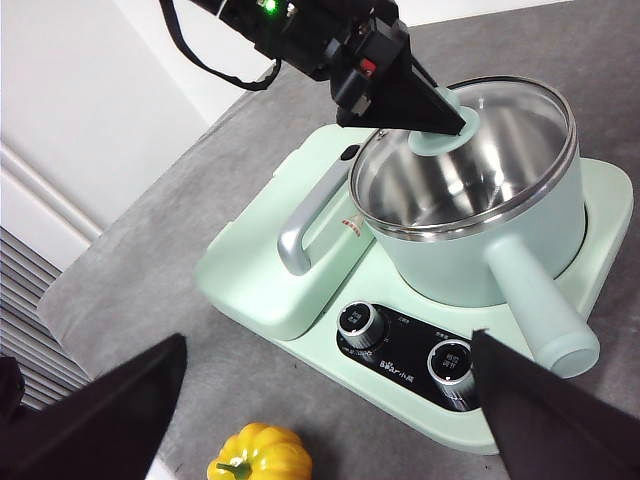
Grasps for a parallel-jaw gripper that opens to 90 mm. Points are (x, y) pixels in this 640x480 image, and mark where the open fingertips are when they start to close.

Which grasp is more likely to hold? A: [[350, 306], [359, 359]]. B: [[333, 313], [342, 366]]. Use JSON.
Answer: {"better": "A", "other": "slips"}

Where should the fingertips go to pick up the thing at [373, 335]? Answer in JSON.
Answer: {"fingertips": [[354, 294], [374, 367]]}

